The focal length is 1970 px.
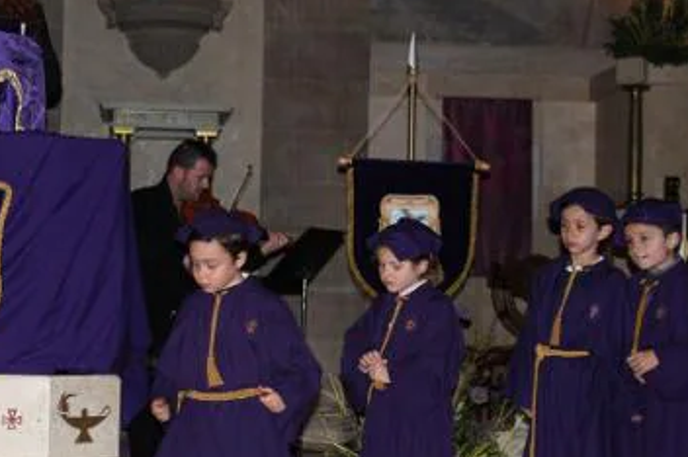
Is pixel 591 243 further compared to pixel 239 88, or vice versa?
pixel 239 88

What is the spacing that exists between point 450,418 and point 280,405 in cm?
115

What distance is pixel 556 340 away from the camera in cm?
804

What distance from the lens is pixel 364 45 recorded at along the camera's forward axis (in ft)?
54.3

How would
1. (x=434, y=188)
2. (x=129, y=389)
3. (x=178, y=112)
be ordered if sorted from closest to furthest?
(x=129, y=389) < (x=434, y=188) < (x=178, y=112)

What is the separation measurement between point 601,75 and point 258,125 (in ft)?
10.9

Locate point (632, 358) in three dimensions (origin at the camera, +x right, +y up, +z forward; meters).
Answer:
(1.17, -0.53, 8.04)

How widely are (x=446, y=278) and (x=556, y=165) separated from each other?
840 centimetres

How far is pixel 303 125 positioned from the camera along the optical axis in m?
16.2

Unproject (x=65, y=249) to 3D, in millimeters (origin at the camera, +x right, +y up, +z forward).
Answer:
(-944, -70, 6657)

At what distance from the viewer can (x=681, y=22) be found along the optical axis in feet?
55.4

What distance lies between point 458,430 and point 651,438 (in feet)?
4.82

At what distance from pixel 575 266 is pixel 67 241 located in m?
2.37

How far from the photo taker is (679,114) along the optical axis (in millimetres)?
16946

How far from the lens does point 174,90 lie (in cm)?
1624

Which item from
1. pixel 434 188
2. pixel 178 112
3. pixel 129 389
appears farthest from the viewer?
pixel 178 112

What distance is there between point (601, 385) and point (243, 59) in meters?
8.67

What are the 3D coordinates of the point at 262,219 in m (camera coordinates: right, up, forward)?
(-0.66, 0.07, 16.02)

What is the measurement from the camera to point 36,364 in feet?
21.6

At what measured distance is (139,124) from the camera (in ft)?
49.8

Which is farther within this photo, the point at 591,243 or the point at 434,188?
the point at 434,188

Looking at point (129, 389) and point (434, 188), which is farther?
point (434, 188)

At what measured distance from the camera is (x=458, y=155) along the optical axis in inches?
702
